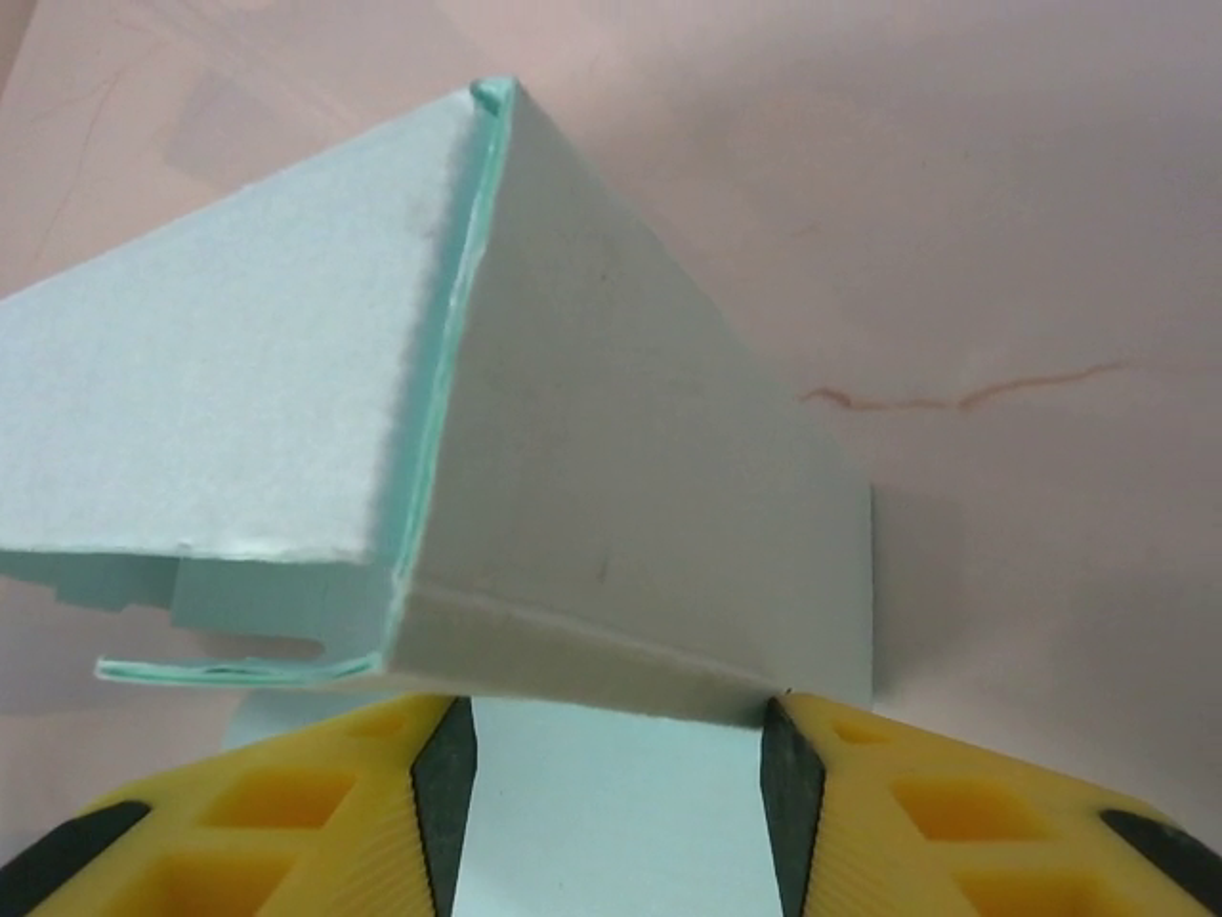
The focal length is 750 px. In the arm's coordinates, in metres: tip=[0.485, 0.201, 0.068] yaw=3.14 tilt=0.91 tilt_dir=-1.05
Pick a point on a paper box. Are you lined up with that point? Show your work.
Paper box: pixel (611, 480)
Spot straight below the gripper: (767, 713)
Offset right in the picture ~ 0.018 m, after correcting for the viewing angle (in raw pixels, the point is left of the landing spot)
Offset up in the picture ~ 0.023 m
Picture right, in the arm's axes = (cos(yaw), sin(yaw)) = (cos(3.14), sin(3.14)) = (-1.000, 0.002)
Picture up, in the arm's axes = (-sin(yaw), cos(yaw)) = (-0.002, -1.000)
Move = offset right * picture right + offset up * picture up = 0.018 * (-1.000, 0.002) + 0.023 * (-0.002, -1.000) = (-0.018, -0.023) m
New position = tip + move = (0.485, 0.201) + (-0.018, -0.023) = (0.467, 0.178) m
Distance to move = sqrt((-0.018)**2 + (-0.023)**2) = 0.029 m
Lined up (within 0.02 m)? 0.029 >= 0.02, so no
